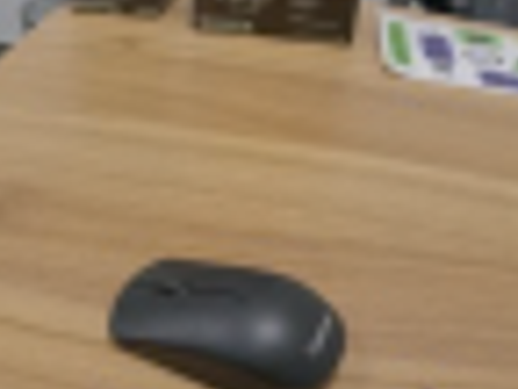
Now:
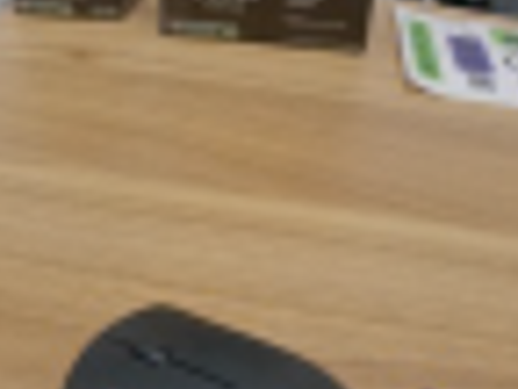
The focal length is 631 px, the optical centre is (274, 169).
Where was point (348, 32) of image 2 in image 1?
[338, 29]
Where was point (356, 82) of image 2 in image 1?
[343, 66]
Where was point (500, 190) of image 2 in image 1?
[449, 142]
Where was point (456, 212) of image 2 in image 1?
[415, 155]
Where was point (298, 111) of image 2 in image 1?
[299, 86]
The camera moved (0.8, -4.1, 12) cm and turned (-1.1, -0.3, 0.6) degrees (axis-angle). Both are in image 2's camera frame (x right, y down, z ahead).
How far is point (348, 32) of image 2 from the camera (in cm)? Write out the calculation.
Match in image 1: (338, 29)
Lens distortion: small
With the camera's turn undone = (338, 29) rotated by (1.1, 0.3, -0.6) degrees = (340, 15)
Parallax in y = 15 - 32 = -17 px
Pixels from centre = 15 - 169 = -154 px
Depth = (focal length * move down - pixels from centre * move ahead) / parallax = (631 * (-4.1) - (-154) * 12) / (-17) = (-2587.1 - (-1848)) / (-17) = -739.1 / (-17) = 43.5 cm
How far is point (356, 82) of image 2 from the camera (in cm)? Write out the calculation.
Match in image 1: (343, 66)
Lens distortion: small
With the camera's turn undone = (343, 66) rotated by (1.1, 0.3, -0.6) degrees = (345, 53)
Parallax in y = 53 - 82 = -29 px
Pixels from centre = 53 - 169 = -116 px
Depth = (focal length * move down - pixels from centre * move ahead) / parallax = (631 * (-4.1) - (-116) * 12) / (-29) = (-2587.1 - (-1392)) / (-29) = -1195.1 / (-29) = 41.2 cm
